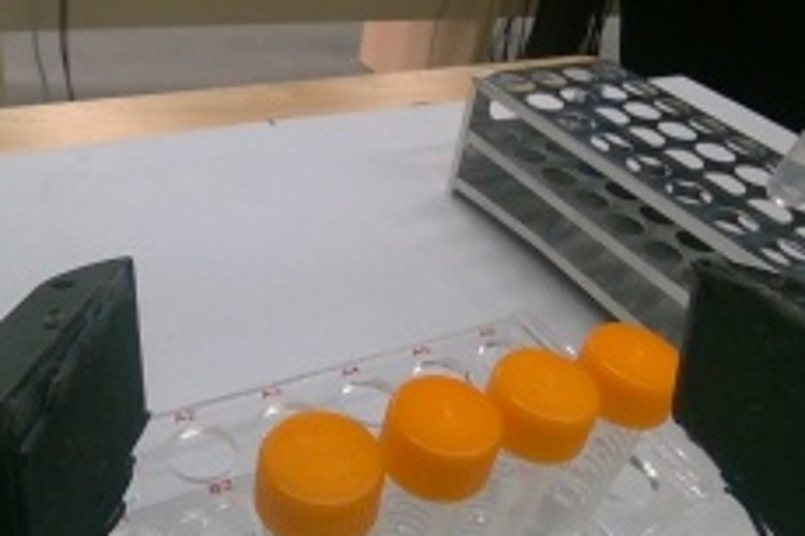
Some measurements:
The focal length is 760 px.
the orange screw cap at (x=540, y=390)_width = 0.019 m
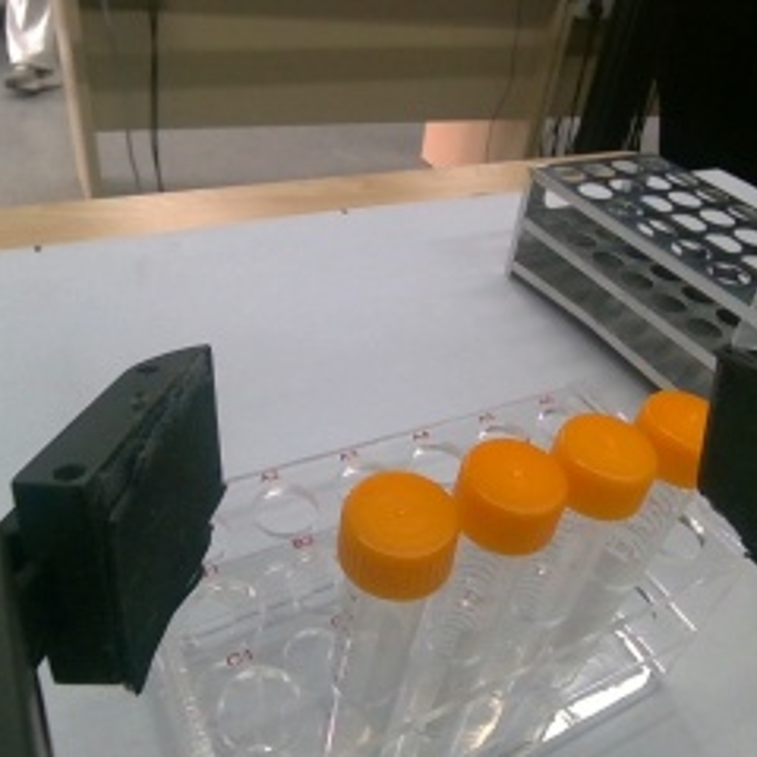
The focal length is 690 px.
the orange cap at (x=509, y=484)_width = 0.019 m
